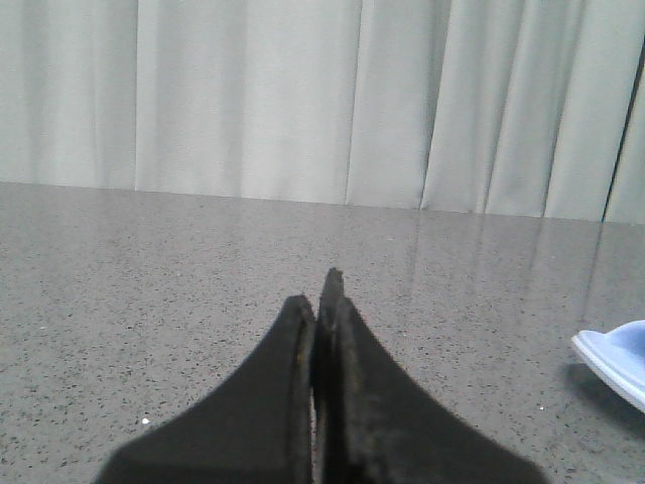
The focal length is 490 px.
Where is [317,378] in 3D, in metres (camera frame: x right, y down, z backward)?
(-0.001, 0.035, -0.110)

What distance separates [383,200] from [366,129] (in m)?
0.11

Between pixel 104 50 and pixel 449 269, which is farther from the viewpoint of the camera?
pixel 104 50

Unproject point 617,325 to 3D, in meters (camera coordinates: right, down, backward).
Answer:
(0.246, 0.088, -0.417)

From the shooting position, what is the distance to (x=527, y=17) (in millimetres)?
696

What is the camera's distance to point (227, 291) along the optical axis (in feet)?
1.39

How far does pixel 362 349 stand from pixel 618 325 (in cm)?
40.8

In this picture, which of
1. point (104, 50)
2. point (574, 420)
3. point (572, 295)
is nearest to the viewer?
point (574, 420)

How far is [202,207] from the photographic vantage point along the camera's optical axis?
68.7 cm

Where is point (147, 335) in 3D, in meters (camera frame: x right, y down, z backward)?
(-0.122, 0.080, -0.344)

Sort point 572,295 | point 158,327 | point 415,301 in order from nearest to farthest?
point 158,327 < point 415,301 < point 572,295

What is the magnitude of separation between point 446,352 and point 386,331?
0.155 feet

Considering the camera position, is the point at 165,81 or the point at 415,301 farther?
the point at 165,81

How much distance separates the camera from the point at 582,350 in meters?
0.30

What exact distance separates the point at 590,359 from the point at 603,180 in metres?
0.57

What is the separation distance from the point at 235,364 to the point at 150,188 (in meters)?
0.50

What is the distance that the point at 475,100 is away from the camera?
72.1cm

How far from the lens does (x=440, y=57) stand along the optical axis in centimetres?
70.9

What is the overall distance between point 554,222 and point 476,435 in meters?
0.77

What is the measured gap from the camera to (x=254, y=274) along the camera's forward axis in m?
0.46

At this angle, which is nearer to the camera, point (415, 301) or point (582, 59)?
point (415, 301)

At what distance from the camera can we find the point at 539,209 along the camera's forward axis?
2.588 ft

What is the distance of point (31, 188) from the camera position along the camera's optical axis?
723 millimetres
